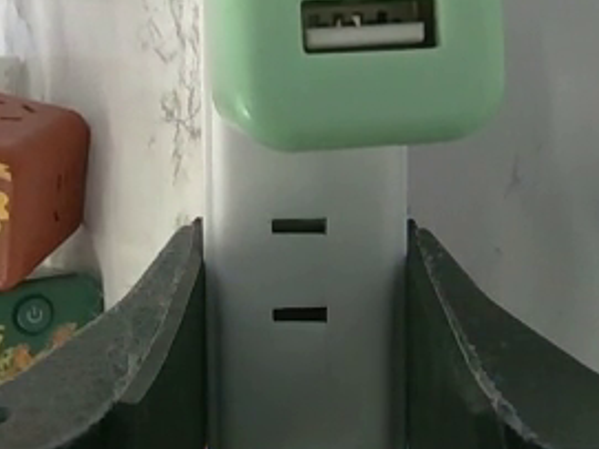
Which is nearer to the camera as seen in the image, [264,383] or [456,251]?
[264,383]

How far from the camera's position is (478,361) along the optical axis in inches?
3.54

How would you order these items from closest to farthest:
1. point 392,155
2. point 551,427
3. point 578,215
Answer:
point 551,427 → point 392,155 → point 578,215

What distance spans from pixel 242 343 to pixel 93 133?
23.7 centimetres

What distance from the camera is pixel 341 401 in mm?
130

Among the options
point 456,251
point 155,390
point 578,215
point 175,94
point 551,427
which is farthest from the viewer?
point 175,94

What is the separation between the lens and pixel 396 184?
125mm

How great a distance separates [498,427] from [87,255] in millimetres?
312

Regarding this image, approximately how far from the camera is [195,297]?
11.8 centimetres

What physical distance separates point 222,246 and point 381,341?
2.7cm

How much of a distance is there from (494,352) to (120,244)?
0.842 feet

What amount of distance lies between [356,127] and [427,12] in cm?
1.6

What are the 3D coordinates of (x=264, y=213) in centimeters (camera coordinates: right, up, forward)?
(-0.5, 0.2, 12.4)

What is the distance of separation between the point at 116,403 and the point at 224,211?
0.05 m

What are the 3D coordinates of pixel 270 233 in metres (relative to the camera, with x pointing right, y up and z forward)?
(-0.004, -0.001, 0.125)

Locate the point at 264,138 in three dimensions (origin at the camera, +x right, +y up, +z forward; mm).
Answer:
(-4, 10, 99)

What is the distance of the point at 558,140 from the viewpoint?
148mm

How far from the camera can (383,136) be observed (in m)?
0.10

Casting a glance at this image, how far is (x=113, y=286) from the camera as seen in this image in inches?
13.41

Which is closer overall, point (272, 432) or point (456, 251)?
point (272, 432)

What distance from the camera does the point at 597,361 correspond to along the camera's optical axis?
147mm

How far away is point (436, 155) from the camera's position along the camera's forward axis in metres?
0.18
